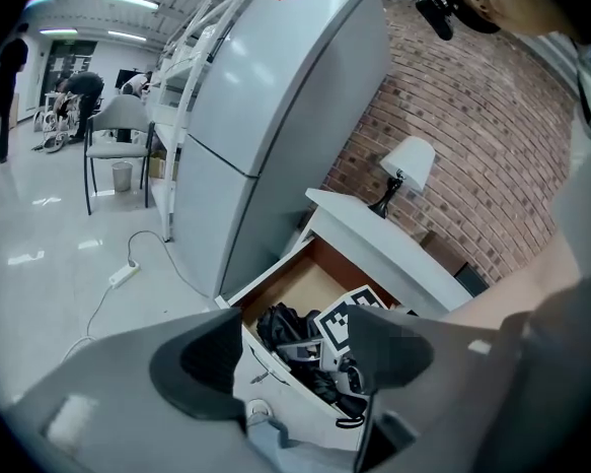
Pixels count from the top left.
Operator: Find the depth of the tall grey cabinet near (274, 110).
A: 7.0 inches
B: 11.7 inches
Robot: B
Operator: Work out how far the umbrella near (280, 326) is from the drawer near (282, 280).
A: 4.6 inches
B: 6.5 inches
Robot: B
Operator: Quick check: how far is pixel (203, 323) from the tall grey cabinet near (274, 110)?
A: 32.2 inches
B: 4.2 inches
C: 8.2 inches
D: 16.3 inches
Robot: D
Operator: Depth reading at the umbrella near (280, 326)?
A: 44.6 inches
B: 22.1 inches
C: 11.0 inches
Robot: C
